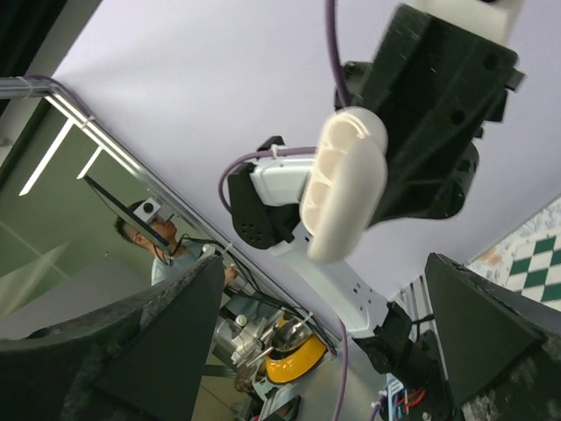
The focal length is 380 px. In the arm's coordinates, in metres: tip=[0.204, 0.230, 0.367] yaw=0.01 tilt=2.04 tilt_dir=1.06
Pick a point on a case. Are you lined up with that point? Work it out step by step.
Case: pixel (345, 180)
Going straight down, the gripper lands: below the image
Error right in the image ≈ 0.028 m
Error up in the image ≈ 0.001 m
Image right, in the arm's axes = (cos(yaw), sin(yaw)) = (cos(0.01), sin(0.01)) = (1.000, 0.010)
Image up, in the arm's axes = (-sin(yaw), cos(yaw)) = (-0.010, 1.000)
Move = error right · image right + error up · image up = 0.028 · (1.000, 0.010) + 0.001 · (-0.010, 1.000) = (0.028, 0.001) m
Goal = tip + move = (0.204, 0.230) + (0.028, 0.001) = (0.232, 0.231) m
Length of the move = √(0.028² + 0.001²) = 0.028 m
Lined up (within 0.02 m)? 0.028 ≥ 0.02, so no
